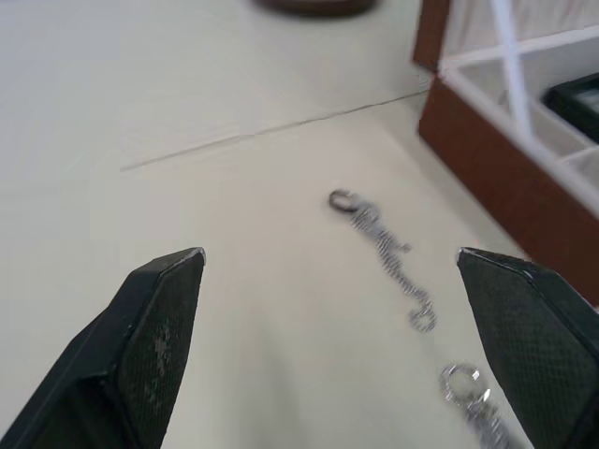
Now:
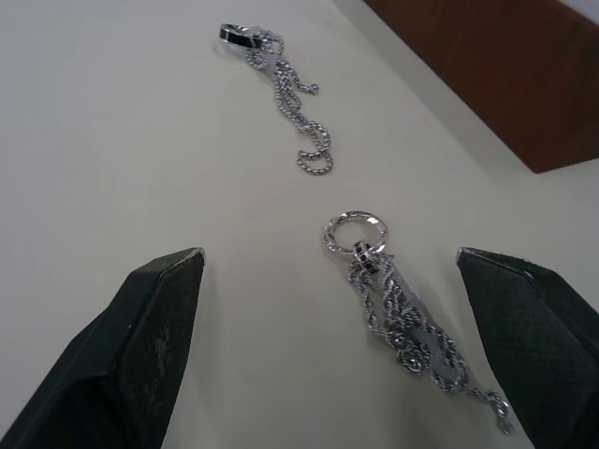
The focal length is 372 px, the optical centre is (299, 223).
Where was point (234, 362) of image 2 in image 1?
out of view
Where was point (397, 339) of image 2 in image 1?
out of view
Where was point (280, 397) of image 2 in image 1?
out of view
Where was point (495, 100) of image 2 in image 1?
[549, 258]
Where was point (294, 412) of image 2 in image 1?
out of view
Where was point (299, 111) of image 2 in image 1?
[402, 267]
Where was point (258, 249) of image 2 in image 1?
[400, 395]
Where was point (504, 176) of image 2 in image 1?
hidden
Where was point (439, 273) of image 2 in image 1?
hidden
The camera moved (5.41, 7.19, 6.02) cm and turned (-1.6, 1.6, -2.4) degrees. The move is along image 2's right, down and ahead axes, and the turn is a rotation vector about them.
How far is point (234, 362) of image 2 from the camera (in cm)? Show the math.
In image 1: out of view, so can't triangulate
Estimated depth ≈ 10.0 cm
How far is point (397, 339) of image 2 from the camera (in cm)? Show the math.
In image 1: out of view, so can't triangulate
Estimated depth ≈ 10.2 cm
